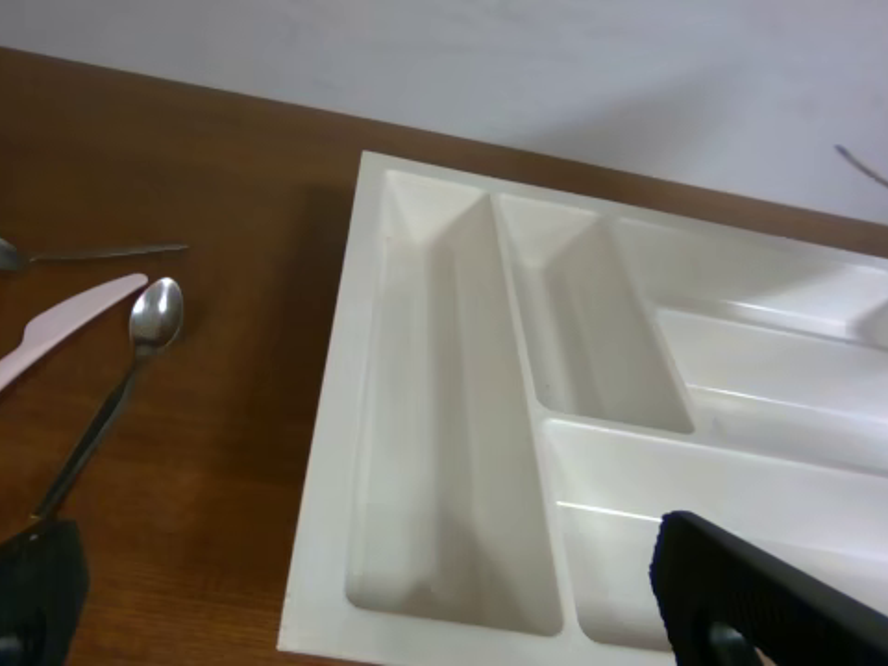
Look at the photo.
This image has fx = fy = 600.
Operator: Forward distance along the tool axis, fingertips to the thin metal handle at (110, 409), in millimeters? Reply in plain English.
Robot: Moving straight along its axis, the tool tip reaches the level of the thin metal handle at (110, 409) after 163 mm.
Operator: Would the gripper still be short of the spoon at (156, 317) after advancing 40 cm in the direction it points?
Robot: no
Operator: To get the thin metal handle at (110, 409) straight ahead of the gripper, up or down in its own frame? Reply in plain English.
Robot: In the end effector's frame, pointing straight at the thin metal handle at (110, 409) requires the gripper to move down.
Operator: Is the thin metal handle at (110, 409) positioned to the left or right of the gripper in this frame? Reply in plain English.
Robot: To line up with the thin metal handle at (110, 409), the gripper must shift left.
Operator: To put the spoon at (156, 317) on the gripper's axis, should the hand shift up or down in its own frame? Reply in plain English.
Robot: For pointing at the spoon at (156, 317), the required vertical shift in the gripper's own frame is down.
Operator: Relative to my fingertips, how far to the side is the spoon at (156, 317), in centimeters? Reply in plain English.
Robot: The side-to-side move that centers the gripper on the spoon at (156, 317) is 11.1 cm left.
